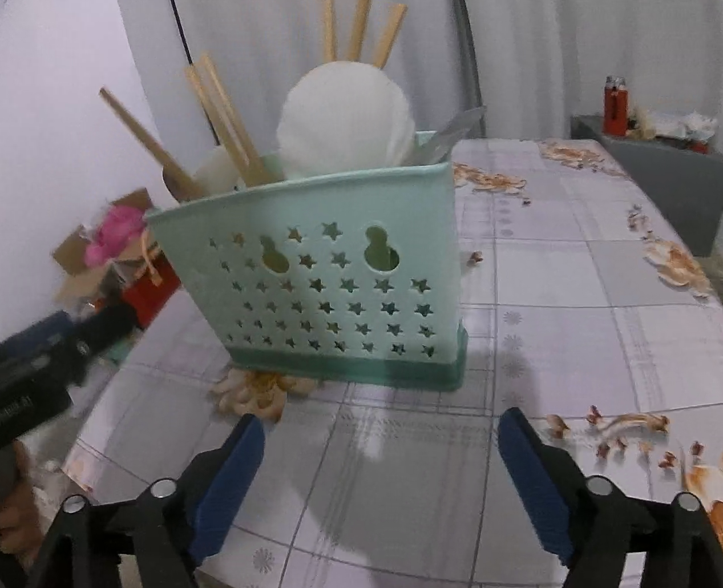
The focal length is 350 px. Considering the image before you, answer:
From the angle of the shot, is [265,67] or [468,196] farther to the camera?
[265,67]

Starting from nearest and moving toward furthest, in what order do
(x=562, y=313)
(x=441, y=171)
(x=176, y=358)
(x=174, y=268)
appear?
(x=441, y=171)
(x=174, y=268)
(x=562, y=313)
(x=176, y=358)

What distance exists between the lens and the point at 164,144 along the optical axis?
996mm

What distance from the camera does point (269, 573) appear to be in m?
0.141

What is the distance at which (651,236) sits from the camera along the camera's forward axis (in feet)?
0.906

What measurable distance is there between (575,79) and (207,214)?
4.228ft

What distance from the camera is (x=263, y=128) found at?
3.947 feet

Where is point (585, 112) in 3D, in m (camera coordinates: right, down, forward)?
(0.785, -0.678, 0.948)

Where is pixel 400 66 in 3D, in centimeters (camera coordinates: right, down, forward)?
(11.4, -72.9, 94.5)

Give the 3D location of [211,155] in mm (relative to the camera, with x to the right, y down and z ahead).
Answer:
(-113, -106, 235)

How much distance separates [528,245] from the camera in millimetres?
312

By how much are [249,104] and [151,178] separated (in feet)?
1.483

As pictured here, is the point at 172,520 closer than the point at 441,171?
Yes

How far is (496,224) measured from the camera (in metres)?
0.353

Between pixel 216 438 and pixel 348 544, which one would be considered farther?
pixel 216 438

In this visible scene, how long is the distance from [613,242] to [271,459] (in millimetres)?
358

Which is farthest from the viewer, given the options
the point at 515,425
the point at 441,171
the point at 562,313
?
the point at 562,313

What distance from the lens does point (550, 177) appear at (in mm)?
426

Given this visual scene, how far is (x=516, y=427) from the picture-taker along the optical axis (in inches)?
3.55

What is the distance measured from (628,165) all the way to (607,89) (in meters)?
0.244

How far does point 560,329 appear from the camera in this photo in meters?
0.225

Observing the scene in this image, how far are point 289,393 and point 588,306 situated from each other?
0.777 feet

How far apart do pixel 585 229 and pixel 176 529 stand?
0.396 meters
